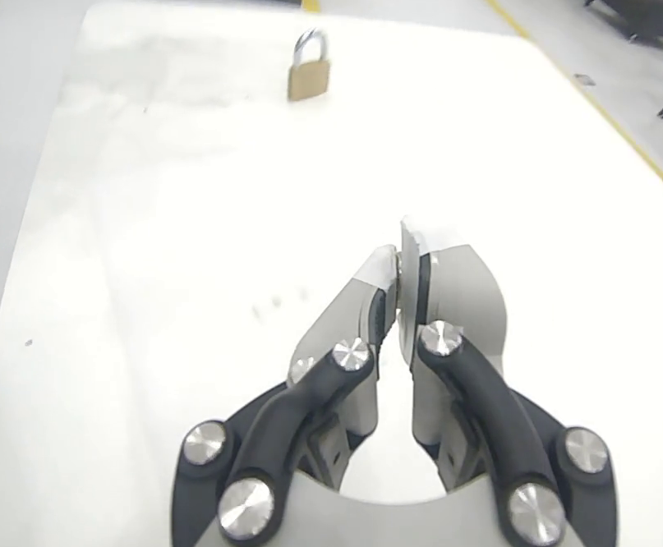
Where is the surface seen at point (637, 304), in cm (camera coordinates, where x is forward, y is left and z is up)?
(29.5, -25.2, -2.7)

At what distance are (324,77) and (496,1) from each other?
3040 mm

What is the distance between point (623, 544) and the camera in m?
0.202

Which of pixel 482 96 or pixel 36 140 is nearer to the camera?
pixel 482 96

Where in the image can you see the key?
[407, 235]

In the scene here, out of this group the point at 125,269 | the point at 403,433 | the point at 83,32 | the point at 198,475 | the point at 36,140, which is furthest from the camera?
the point at 36,140

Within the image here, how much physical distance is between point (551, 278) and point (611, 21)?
3937mm

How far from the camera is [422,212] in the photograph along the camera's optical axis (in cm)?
31.4

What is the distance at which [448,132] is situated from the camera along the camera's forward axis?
380mm

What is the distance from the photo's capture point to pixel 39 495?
0.186 m

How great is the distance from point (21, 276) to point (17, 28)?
69.73 inches

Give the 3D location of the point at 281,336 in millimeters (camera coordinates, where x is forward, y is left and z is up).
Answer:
(243, 28, -37)

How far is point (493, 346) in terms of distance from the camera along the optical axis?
98 millimetres

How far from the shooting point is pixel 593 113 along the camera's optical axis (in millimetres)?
458

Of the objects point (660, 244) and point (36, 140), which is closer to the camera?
point (660, 244)

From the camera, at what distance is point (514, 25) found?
7.649 ft

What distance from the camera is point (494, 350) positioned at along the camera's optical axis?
9.8cm

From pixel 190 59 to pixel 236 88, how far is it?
63 mm
